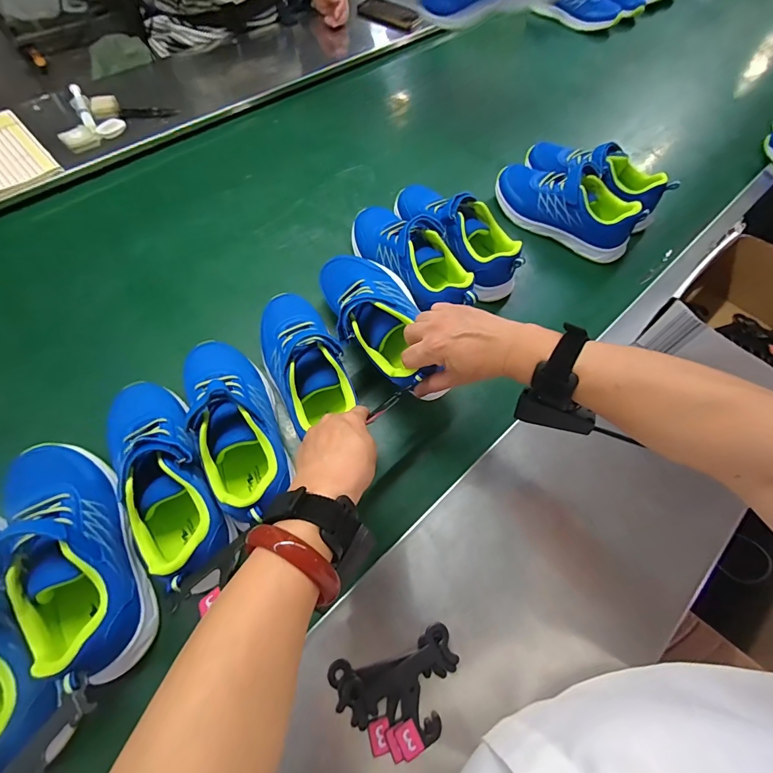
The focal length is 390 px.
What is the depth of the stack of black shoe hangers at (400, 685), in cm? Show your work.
Opposite edges: (335, 709), (458, 663)
True size across the line of sight ≈ 11.6 cm
Apparent size = √((458 - 335)² + (709 - 663)²) = 131 px
Depth = focal length · true size / apparent size = 390 · 11.6 / 131 = 34.5 cm
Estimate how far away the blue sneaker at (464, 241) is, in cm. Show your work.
Opposite edges: (407, 186), (510, 293)
True size across the line of sight ≈ 22.3 cm
Apparent size = √((510 - 407)² + (293 - 186)²) = 149 px
Depth = focal length · true size / apparent size = 390 · 22.3 / 149 = 58.4 cm
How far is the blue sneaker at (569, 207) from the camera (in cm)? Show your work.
Opposite edges: (499, 173), (631, 237)
True size across the line of sight ≈ 23.9 cm
Apparent size = √((631 - 499)² + (237 - 173)²) = 147 px
Depth = focal length · true size / apparent size = 390 · 23.9 / 147 = 63.4 cm
